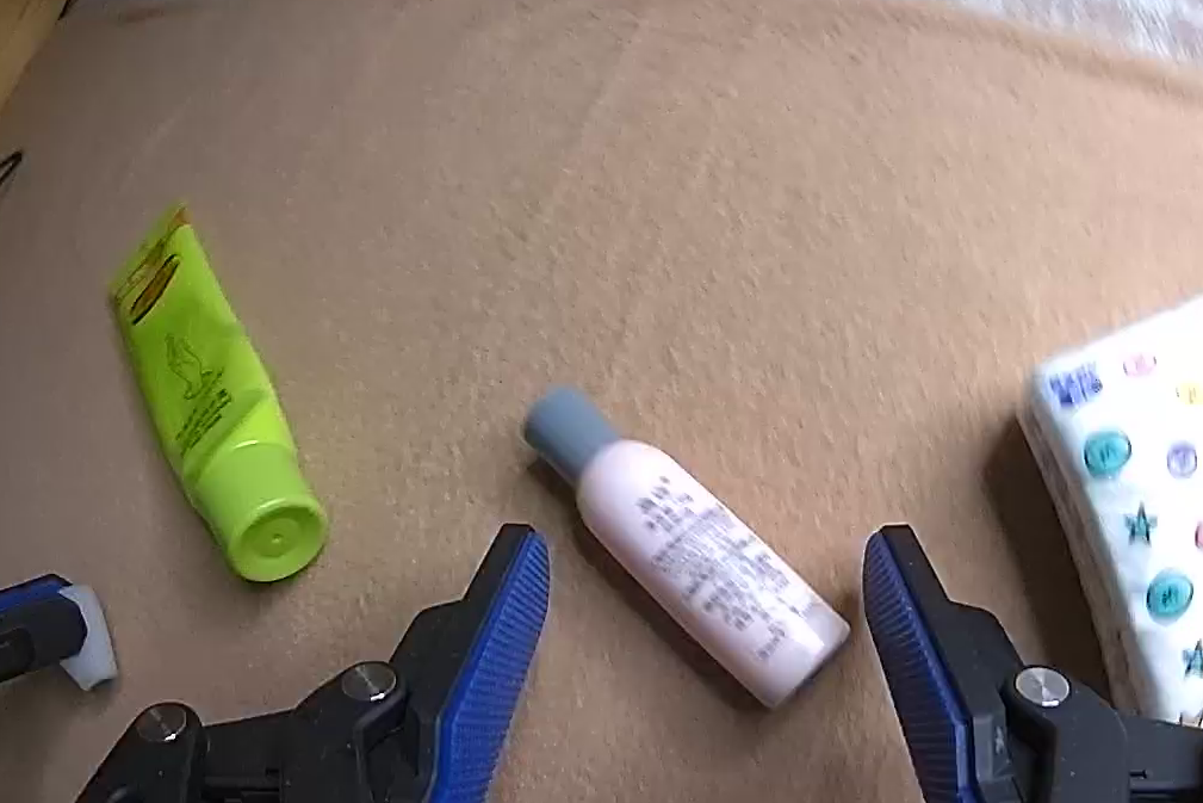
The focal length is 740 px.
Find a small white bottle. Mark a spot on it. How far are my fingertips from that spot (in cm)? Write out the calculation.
Where the fingertips would meet: at (708, 555), depth ≈ 12.9 cm
Small white bottle: at (655, 517), depth ≈ 12.5 cm
Ahead = object depth − fingertip depth = 12.5 − 12.9 = -0.4 cm
Right of the fingertips ≈ -0.9 cm
Down from the fingertips ≈ -0.8 cm
Distance = √(ahead² + right² + down²) = √((-0.4)² + (-0.9)² + (-0.8)²) = 1.3 cm
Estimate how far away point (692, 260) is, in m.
0.161
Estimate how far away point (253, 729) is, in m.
0.067
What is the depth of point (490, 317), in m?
0.168
